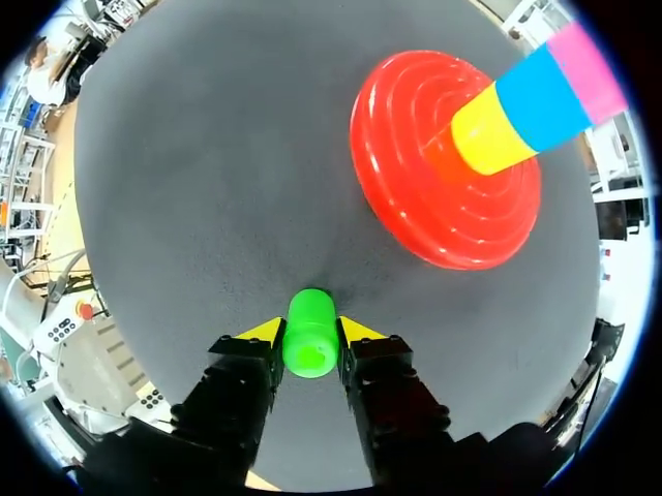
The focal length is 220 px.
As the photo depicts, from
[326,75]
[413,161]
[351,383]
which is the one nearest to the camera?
[351,383]

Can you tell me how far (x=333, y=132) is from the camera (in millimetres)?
129

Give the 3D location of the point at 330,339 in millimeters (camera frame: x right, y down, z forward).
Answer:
(5, 39, 81)

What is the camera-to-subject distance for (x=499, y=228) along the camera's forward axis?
0.105m

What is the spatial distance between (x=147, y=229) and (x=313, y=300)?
0.469 ft

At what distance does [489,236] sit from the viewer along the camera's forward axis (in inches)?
4.14

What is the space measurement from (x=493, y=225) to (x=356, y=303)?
10.3 cm

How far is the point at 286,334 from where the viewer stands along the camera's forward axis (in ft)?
0.281

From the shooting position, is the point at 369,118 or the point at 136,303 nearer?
the point at 369,118

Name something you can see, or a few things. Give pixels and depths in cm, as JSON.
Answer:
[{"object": "green cylinder", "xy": [309, 334], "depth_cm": 8.0}]

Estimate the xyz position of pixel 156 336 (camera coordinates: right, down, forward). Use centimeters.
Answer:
(-14.2, 8.3, 14.0)

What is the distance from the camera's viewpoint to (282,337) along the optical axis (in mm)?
91

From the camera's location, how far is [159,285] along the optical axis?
13.7 centimetres

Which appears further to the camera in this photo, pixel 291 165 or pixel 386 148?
pixel 291 165

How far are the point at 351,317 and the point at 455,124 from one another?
13.7 cm

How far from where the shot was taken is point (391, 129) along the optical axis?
10.7cm

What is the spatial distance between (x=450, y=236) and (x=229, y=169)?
14.3cm

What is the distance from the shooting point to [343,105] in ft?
0.420
